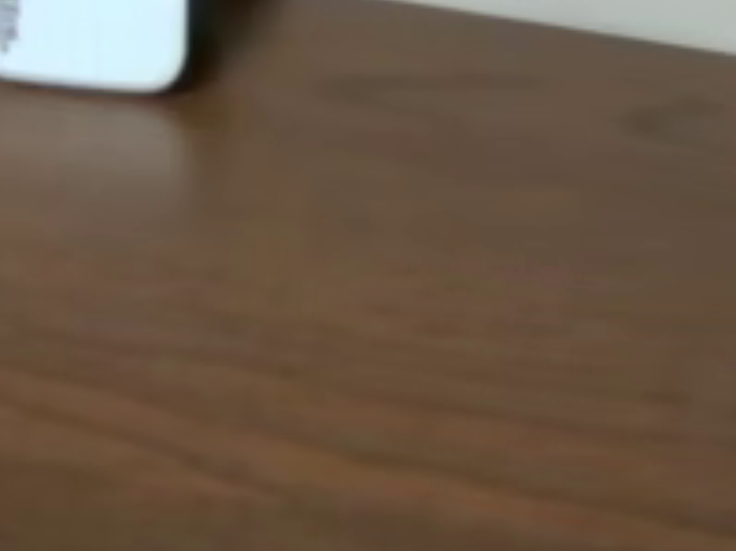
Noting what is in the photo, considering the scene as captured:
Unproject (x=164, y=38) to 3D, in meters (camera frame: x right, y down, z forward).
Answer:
(-0.078, -0.095, 0.496)

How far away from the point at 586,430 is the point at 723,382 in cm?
5.3

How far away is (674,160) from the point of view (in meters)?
0.49

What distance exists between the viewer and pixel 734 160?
497mm

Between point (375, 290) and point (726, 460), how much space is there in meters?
0.13

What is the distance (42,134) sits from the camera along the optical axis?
1.599 ft

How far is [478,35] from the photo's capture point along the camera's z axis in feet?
1.92

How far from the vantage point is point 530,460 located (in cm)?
34.6

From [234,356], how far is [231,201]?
89mm

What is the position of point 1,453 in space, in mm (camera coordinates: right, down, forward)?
(-94, 46, 345)

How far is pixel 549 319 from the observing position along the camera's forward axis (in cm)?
40.1

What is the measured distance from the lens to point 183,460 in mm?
345

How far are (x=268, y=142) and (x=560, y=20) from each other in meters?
0.19

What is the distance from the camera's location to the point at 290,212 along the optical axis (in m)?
0.45

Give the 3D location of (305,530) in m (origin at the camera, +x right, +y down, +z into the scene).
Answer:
(-0.014, 0.066, 0.324)

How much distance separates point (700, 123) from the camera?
521 mm
